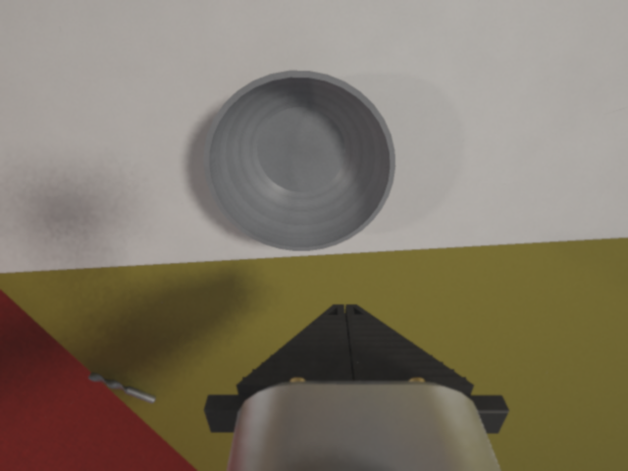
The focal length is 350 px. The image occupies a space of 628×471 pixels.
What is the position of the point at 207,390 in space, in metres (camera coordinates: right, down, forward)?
(-0.109, 0.158, 0.363)

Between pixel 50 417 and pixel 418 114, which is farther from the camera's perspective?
pixel 50 417

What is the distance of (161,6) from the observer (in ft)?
0.602

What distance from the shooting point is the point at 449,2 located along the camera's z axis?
184 millimetres

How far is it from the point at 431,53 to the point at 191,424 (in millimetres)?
422

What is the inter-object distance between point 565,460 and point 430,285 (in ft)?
1.219

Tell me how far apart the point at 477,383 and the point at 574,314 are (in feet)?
0.375

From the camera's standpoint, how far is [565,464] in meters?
0.457

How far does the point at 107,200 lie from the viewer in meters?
0.244

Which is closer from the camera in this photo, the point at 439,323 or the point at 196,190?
the point at 196,190

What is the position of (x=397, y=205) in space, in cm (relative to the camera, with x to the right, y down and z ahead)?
(5.9, -2.1, 24.8)

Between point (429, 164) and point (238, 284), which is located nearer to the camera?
point (429, 164)

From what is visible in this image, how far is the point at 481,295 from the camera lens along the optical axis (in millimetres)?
296

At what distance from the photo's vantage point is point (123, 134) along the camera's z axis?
219 millimetres

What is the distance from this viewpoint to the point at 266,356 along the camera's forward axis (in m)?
0.335

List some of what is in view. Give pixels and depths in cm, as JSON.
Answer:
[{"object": "bowl", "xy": [299, 160], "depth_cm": 22.5}]

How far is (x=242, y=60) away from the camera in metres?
0.197

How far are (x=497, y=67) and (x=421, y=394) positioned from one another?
191mm
